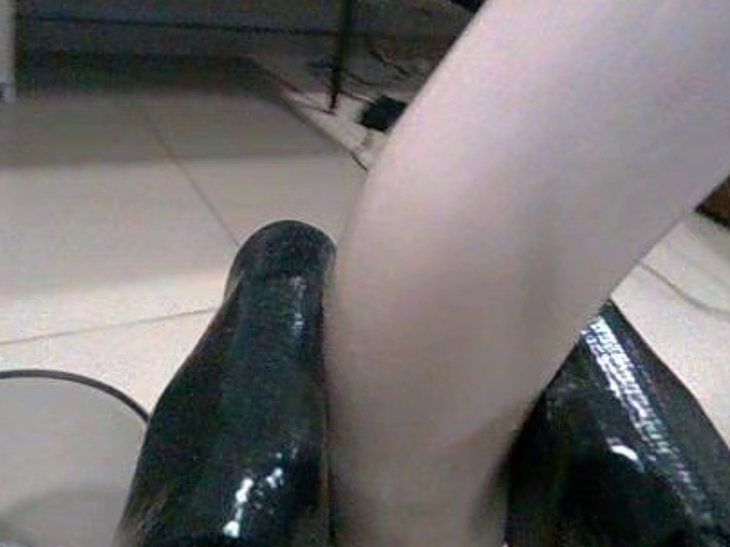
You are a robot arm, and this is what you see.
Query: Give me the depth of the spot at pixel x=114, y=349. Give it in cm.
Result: 93.5
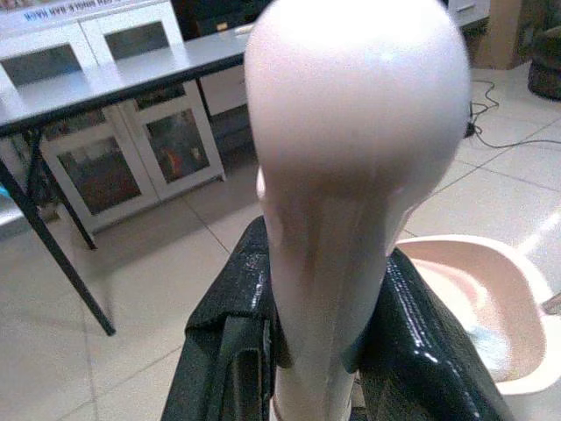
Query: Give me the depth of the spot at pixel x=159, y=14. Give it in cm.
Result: 123.7
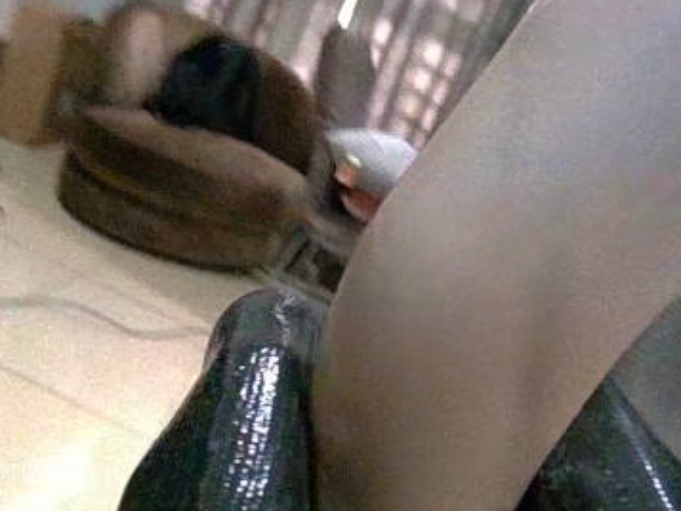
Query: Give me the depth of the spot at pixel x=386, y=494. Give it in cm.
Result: 6.3
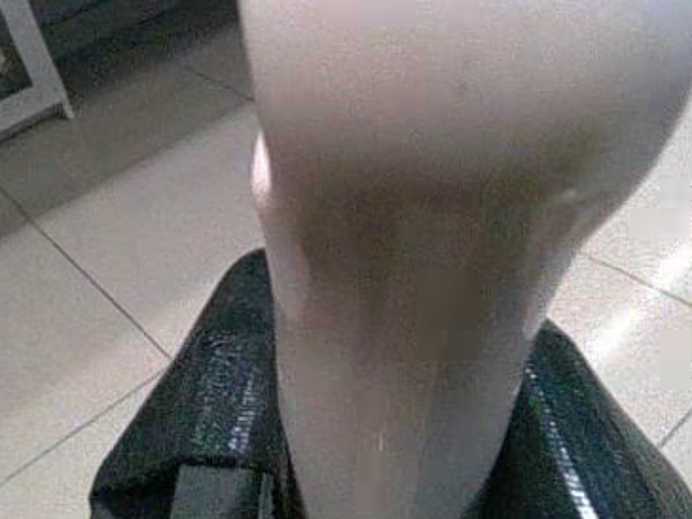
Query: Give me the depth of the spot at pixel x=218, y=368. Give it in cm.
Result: 6.9
